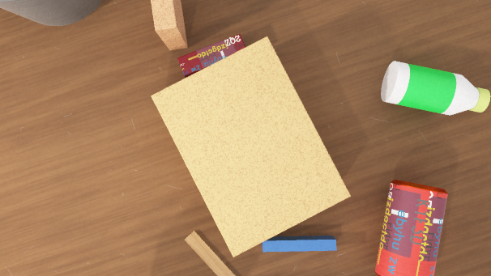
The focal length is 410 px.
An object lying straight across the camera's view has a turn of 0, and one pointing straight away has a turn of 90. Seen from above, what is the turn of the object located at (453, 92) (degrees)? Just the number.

12

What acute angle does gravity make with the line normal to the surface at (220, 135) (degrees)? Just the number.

0

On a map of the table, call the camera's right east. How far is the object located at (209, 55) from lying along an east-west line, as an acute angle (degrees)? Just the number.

21

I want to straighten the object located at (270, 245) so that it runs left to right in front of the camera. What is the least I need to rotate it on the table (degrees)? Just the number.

1

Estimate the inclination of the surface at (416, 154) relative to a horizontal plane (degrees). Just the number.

0

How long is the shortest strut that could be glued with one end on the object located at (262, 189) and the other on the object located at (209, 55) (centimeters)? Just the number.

0.5

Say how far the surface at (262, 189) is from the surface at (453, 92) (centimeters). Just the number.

26.0

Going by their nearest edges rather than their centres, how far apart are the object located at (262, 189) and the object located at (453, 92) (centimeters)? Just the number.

10.3

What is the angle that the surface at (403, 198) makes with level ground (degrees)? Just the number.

49

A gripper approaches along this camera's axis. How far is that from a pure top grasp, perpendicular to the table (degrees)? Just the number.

1

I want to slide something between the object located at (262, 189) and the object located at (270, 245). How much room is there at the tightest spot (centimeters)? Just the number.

1.1

